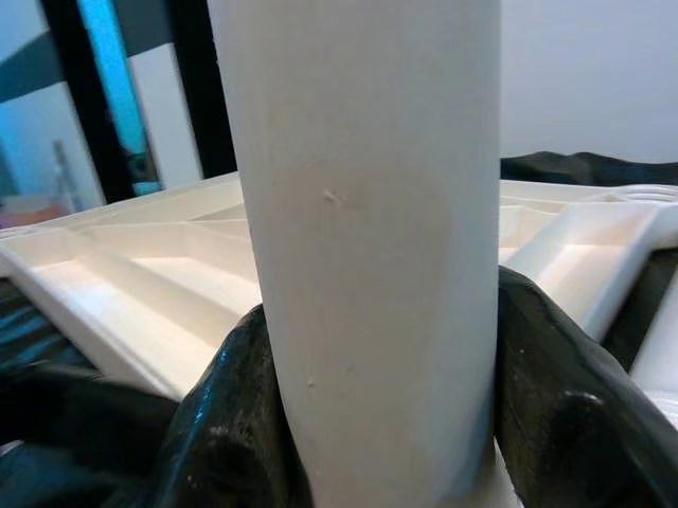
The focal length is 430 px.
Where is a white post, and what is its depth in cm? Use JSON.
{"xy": [361, 101], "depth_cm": 5.3}
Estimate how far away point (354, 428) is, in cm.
6.1
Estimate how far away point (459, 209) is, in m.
0.06
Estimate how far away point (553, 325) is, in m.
0.06
